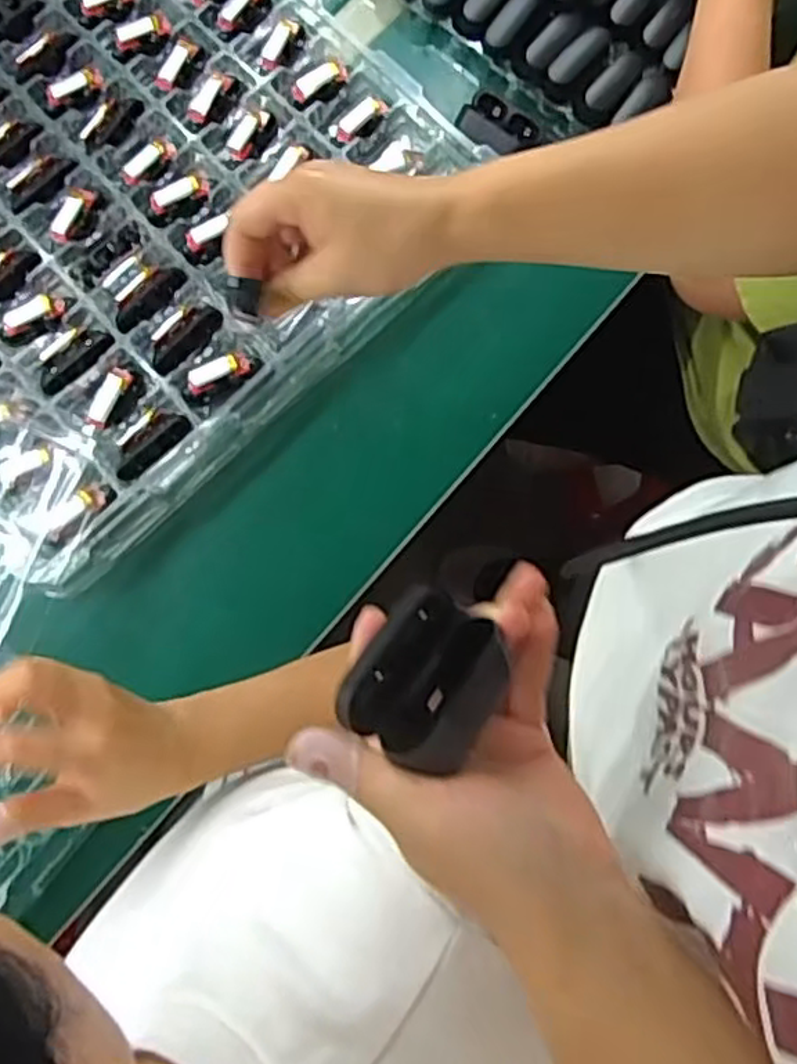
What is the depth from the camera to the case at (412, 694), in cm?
32.3
